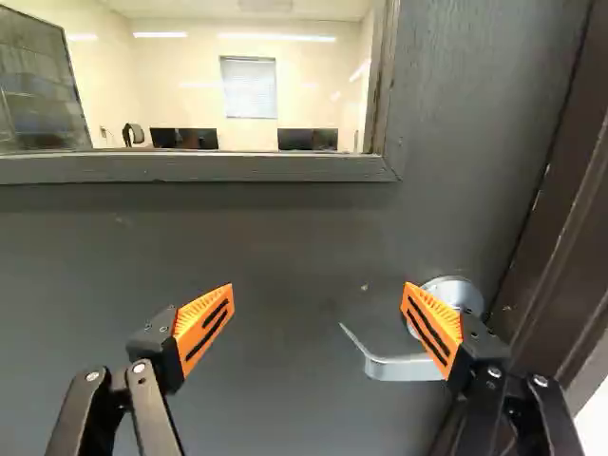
Operator: What distance separates the point at column 176, row 229 from the camera, in mm?
Robot: Looks like 208mm.
Operator: The closed door at column 275, row 237 — depth, in mm?
Robot: I'd estimate 216mm.
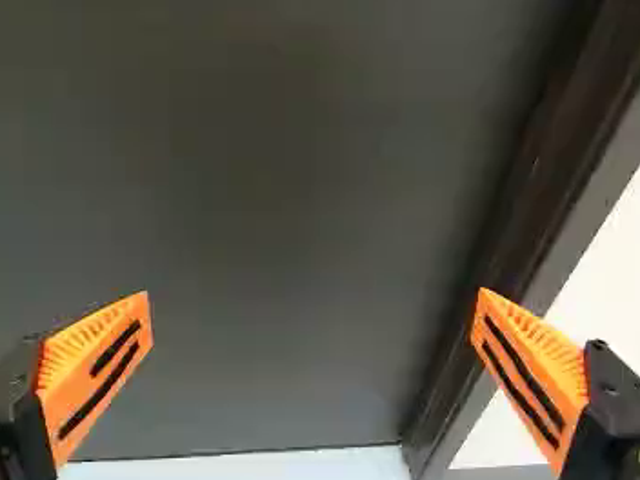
Operator: What distance separates the point at column 300, row 80 from the camera, in mm?
Robot: Looks like 367mm.
Operator: The point at column 524, row 30 — depth, in mm?
Robot: I'd estimate 352mm.
